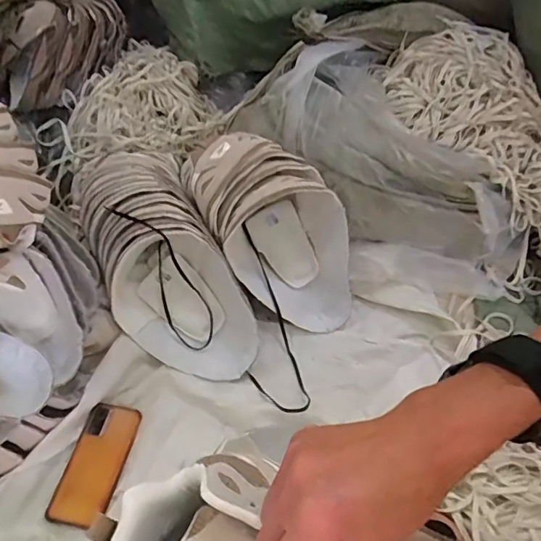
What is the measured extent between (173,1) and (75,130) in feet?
1.234

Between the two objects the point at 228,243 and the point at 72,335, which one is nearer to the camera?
the point at 72,335

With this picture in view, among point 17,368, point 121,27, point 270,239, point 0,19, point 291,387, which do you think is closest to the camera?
point 17,368

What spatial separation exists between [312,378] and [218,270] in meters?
0.223

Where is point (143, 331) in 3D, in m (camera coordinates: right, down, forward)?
(-0.200, 0.095, 0.782)

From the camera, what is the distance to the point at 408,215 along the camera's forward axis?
82.8 cm

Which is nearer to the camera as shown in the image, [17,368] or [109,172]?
[17,368]

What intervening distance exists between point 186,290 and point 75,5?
62.5 centimetres

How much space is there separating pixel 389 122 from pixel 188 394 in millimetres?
523

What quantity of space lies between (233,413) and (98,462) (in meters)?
0.200

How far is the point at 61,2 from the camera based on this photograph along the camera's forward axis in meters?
0.959

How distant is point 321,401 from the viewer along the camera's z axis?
73.1cm

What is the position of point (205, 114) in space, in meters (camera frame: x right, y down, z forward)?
(-0.136, -0.326, 1.043)

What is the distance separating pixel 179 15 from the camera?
1096mm

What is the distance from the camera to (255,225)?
32.96 inches

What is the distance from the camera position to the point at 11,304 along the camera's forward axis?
0.707 m

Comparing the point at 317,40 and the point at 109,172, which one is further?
the point at 317,40

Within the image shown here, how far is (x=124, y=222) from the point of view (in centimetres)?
76.7

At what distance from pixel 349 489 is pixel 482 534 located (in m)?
0.447

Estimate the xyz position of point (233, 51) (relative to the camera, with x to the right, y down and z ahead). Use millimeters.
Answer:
(-84, -501, 1142)

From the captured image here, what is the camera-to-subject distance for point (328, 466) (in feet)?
0.787

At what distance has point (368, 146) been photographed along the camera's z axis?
31.25 inches

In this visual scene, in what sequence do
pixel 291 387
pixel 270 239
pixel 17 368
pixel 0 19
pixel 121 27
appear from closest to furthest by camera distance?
pixel 17 368
pixel 291 387
pixel 270 239
pixel 0 19
pixel 121 27
